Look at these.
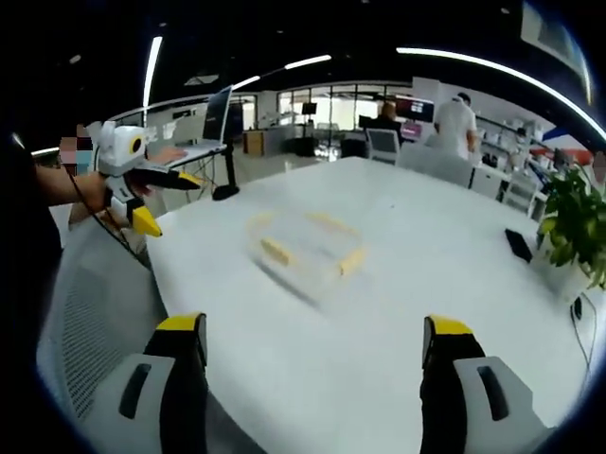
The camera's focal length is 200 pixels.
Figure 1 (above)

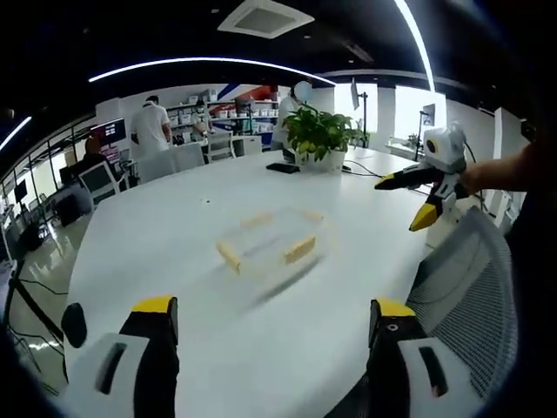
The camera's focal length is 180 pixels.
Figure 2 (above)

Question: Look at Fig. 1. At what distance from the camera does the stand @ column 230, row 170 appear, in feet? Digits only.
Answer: 2.9

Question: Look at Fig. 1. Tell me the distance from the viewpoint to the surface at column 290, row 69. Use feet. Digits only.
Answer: 16.2

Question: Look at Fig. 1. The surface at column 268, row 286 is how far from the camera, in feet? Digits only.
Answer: 1.0

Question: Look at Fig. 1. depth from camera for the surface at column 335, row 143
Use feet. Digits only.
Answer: 16.7

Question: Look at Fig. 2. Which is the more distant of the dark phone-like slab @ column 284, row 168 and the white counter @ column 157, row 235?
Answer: dark phone-like slab

